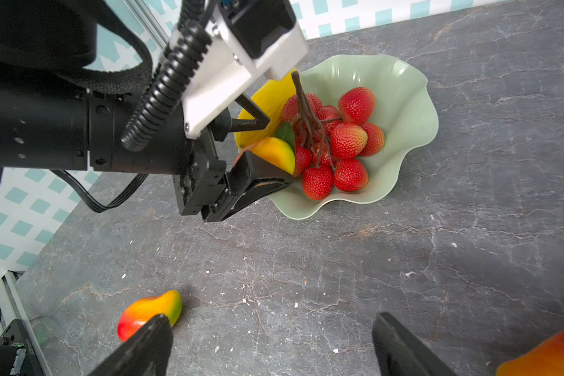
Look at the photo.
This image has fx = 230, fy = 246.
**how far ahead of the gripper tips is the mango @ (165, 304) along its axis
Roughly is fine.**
Close to 13 centimeters.

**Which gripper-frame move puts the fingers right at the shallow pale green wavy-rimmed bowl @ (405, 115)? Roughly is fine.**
To get to the shallow pale green wavy-rimmed bowl: 15 centimeters right, 5 centimeters up and 21 centimeters forward.

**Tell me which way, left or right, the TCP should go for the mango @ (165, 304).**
Hmm, left.

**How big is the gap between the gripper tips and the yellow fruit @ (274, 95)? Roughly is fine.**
It measures 27 centimeters.

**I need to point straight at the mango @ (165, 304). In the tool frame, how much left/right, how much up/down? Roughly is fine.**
Aligning the claw with the mango @ (165, 304) in the end effector's frame takes 13 centimeters left and 14 centimeters down.

